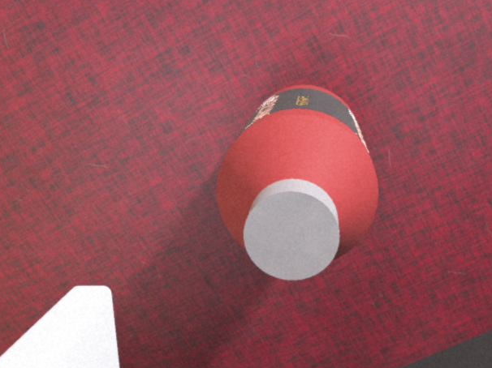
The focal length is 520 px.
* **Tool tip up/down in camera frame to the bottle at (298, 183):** up
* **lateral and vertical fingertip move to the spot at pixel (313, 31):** left: 0.1 inches, up: 2.5 inches
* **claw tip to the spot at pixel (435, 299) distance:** 9.0 inches
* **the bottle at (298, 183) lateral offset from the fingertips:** left: 0.4 inches
